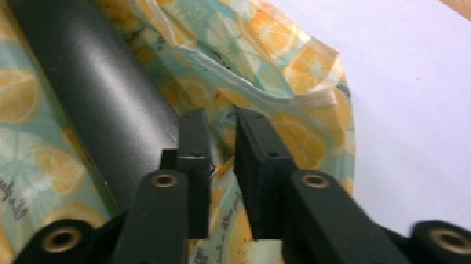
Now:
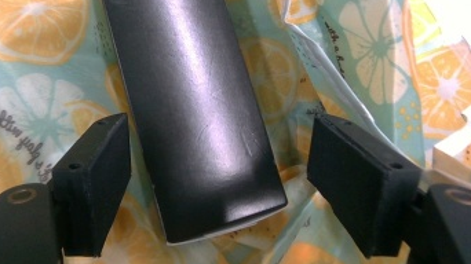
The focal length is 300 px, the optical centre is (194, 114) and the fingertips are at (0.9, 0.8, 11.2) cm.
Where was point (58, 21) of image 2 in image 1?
[16, 95]
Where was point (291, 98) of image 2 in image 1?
[212, 111]
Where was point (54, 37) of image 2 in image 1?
[14, 106]
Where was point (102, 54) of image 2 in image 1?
[56, 119]
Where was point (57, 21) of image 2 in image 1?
[15, 95]
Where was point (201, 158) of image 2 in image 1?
[138, 153]
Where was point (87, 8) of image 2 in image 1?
[37, 85]
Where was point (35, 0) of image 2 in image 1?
out of view
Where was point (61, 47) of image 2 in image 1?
[21, 113]
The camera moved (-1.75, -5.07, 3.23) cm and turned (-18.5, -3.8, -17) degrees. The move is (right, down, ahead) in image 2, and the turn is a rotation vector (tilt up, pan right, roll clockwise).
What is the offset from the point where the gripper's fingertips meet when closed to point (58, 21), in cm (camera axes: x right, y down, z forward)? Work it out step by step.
Same point in image 1: (16, 95)
Lens distortion: small
Corrected for the turn = (16, 95) rotated by (18.5, 3.8, 17) degrees = (54, -58)
Disparity in y = -58 - 21 = -79 px
Pixels from centre = -58 - 114 = -172 px
Depth = (focal length × move down - pixels from centre × move ahead) / disparity = (300 × (-5.07) - (-172) × 3.23) / (-79) = (-1521 - (-555.56)) / (-79) = -965.44 / (-79) = 12.2 cm
Right of the camera = (x - centre x) × depth / focal length = (58 - 194) × 12.2 / 300 = -5.5 cm
Down from the camera = (y - centre y) × depth / focal length = (21 - 114) × 12.2 / 300 = -3.8 cm
From the fingertips = (right, down, depth) - fingertips = (-5.5, -3.8, 12.2) - (0.9, 0.8, 11.2) = (-6.4, -4.6, 1.0) cm
Would the fingertips close on that exact spot? no
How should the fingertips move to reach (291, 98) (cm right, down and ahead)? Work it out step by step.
Same point in image 1: (212, 111)
Lens distortion: small
Corrected for the turn = (212, 111) rotated by (18.5, 3.8, 17) degrees = (249, 20)
Disparity in y = 20 - 98 = -78 px
Pixels from centre = 20 - 114 = -94 px
Depth = (focal length × move down - pixels from centre × move ahead) / disparity = (300 × (-5.07) - (-94) × 3.23) / (-78) = (-1521 - (-303.62)) / (-78) = -1217.38 / (-78) = 15.6 cm
Right of the camera = (x - centre x) × depth / focal length = (291 - 194) × 15.6 / 300 = 5.0 cm
Down from the camera = (y - centre y) × depth / focal length = (98 - 114) × 15.6 / 300 = -0.8 cm
From the fingertips = (right, down, depth) - fingertips = (5.0, -0.8, 15.6) - (0.9, 0.8, 11.2) = (4.1, -1.6, 4.4) cm
Would the fingertips close on that exact spot? no
